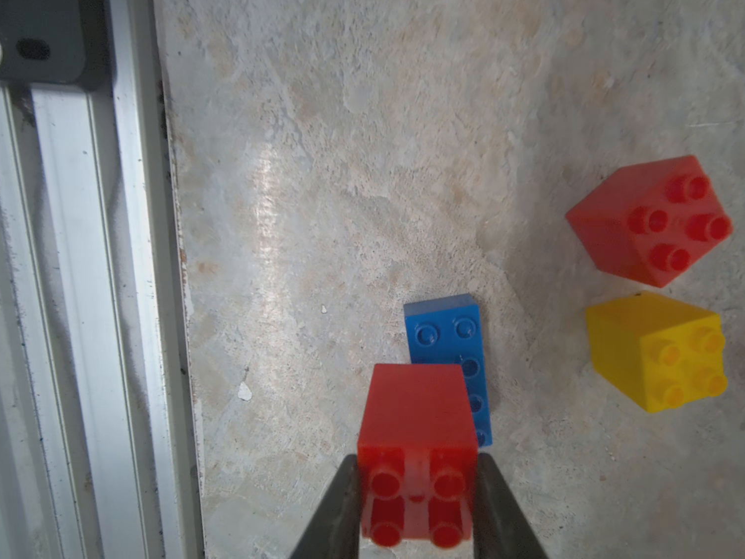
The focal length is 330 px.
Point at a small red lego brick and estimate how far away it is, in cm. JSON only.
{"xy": [650, 222], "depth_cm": 12.1}
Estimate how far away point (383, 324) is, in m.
0.160
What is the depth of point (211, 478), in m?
0.171
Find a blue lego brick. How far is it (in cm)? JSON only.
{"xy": [445, 334], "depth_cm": 14.2}
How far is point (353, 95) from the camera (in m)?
0.141
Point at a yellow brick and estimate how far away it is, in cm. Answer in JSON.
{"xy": [656, 340], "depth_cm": 12.9}
